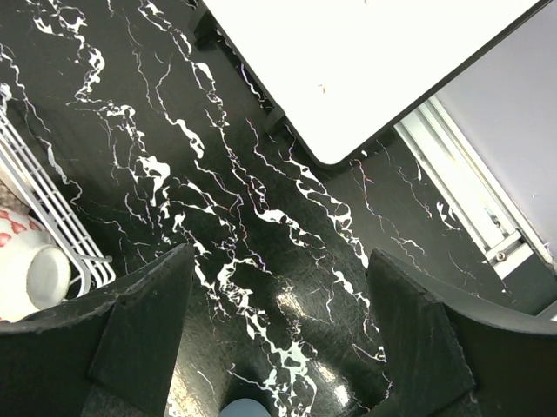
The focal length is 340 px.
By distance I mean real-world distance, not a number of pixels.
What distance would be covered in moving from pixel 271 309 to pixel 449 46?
0.297 m

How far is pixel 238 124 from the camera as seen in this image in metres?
0.392

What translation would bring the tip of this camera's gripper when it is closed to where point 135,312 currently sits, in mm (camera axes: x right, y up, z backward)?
(-38, -8, 57)

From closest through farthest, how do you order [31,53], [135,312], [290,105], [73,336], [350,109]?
1. [73,336]
2. [135,312]
3. [350,109]
4. [290,105]
5. [31,53]

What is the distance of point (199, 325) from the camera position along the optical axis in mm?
363

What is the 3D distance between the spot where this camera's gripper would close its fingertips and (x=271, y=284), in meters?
0.231

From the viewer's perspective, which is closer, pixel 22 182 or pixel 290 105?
pixel 22 182

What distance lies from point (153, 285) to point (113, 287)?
11mm

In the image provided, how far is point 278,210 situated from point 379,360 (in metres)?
0.197

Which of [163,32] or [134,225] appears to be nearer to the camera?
[134,225]

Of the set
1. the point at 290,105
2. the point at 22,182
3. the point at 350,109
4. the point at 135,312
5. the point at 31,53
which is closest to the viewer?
the point at 135,312

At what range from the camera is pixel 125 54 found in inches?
15.55

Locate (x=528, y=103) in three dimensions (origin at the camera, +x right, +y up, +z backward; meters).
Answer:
(0.257, 0.113, -0.351)

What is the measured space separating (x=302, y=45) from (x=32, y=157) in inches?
12.41

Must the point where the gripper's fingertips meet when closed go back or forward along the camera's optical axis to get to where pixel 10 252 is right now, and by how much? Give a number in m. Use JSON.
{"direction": "forward", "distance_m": 0.083}

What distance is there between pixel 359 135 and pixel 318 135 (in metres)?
0.045

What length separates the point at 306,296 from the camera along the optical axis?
372mm

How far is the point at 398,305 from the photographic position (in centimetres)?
10.9

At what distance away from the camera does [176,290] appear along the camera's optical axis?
12.5cm

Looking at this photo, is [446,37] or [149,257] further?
[149,257]

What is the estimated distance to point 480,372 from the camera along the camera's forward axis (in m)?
0.063

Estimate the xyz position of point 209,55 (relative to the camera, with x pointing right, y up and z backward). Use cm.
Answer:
(-8.6, 18.6, -40.0)

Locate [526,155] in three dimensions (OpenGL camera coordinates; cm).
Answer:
(28.3, 6.5, -39.0)

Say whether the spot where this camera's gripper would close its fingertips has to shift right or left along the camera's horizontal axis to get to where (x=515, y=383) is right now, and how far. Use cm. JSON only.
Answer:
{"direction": "right", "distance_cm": 4.1}

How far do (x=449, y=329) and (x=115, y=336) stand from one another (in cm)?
7.8

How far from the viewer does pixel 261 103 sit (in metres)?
0.396

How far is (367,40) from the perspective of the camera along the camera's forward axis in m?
0.304
